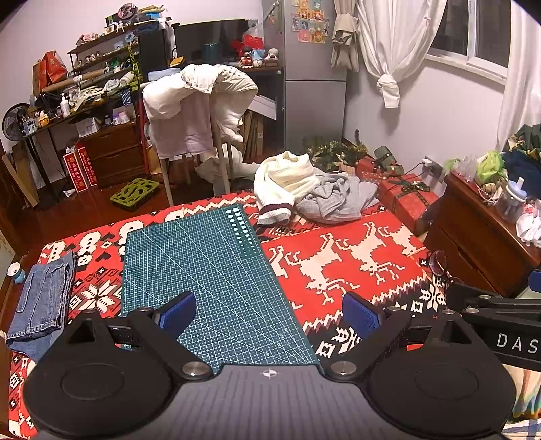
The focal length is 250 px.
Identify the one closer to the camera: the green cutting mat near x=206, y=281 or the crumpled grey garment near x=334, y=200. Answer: green cutting mat
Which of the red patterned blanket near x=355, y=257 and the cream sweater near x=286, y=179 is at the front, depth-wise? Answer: red patterned blanket
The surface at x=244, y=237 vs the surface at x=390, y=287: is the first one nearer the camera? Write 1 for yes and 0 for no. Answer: 0
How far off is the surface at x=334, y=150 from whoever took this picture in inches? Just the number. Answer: 67.7
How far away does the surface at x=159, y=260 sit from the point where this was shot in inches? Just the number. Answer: 18.5
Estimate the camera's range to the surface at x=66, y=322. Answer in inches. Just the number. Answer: 13.6
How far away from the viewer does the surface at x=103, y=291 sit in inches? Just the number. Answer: 16.2
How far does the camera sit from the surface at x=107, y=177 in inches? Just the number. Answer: 66.1
